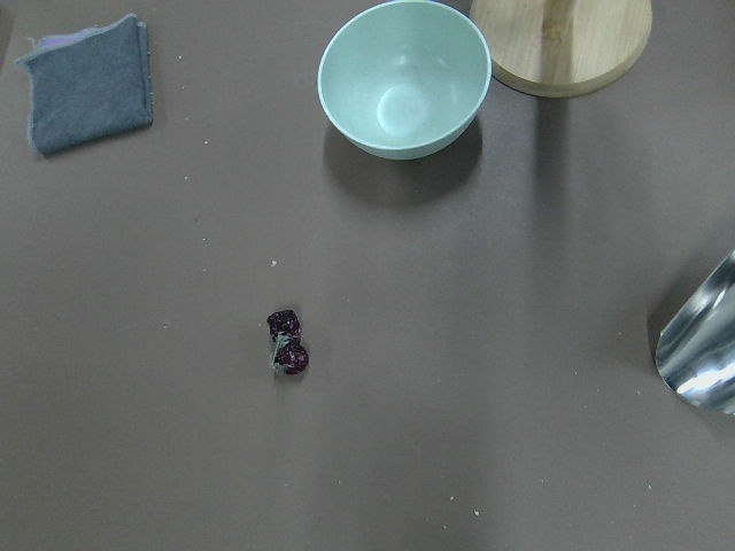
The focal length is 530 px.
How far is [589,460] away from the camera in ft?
1.207

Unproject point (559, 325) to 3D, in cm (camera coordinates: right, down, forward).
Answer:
(14.2, 3.8, 39.4)

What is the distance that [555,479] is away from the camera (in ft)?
1.209

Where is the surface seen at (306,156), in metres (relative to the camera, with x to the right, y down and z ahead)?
(-0.055, -0.103, 0.467)

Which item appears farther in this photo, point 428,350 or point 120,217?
point 120,217

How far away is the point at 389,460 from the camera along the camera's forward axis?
1.281 feet

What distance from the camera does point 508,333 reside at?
399mm

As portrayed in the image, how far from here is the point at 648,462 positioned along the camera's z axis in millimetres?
361

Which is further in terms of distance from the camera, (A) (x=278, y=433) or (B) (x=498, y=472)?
(A) (x=278, y=433)

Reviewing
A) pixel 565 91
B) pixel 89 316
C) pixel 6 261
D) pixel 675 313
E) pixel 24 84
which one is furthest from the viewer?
pixel 24 84

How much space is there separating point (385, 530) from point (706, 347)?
0.836ft

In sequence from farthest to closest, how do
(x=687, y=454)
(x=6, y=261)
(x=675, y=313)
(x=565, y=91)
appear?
(x=6, y=261), (x=565, y=91), (x=675, y=313), (x=687, y=454)

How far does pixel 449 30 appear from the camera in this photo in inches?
16.68

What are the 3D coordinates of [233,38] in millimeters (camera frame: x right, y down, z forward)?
(-131, -228, 514)

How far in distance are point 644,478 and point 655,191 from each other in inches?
8.29

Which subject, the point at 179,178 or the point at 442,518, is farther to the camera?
the point at 179,178

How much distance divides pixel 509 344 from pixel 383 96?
0.233 meters

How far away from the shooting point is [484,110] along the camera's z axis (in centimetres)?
45.0

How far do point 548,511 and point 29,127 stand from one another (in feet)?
1.852

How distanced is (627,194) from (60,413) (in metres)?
0.494

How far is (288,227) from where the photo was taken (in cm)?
45.2

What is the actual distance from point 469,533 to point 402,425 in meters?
0.085

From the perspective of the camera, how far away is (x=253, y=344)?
431 millimetres
